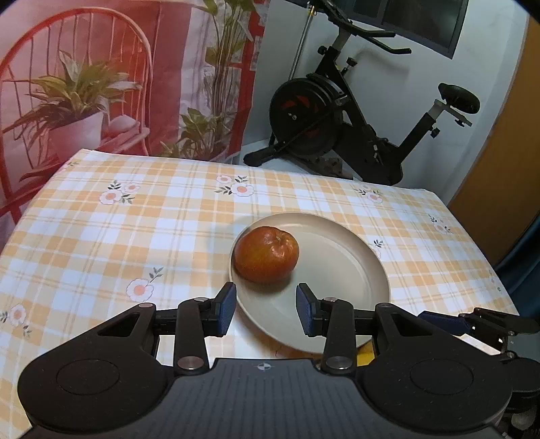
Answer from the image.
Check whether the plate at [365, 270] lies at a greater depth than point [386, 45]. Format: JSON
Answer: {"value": false}
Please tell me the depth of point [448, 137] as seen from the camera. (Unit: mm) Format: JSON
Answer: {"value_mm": 1037}
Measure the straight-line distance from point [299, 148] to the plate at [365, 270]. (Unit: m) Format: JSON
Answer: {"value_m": 1.23}
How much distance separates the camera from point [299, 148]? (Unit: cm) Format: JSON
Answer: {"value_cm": 142}
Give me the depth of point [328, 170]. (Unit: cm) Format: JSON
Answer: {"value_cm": 147}
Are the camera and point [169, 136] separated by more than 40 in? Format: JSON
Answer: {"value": false}
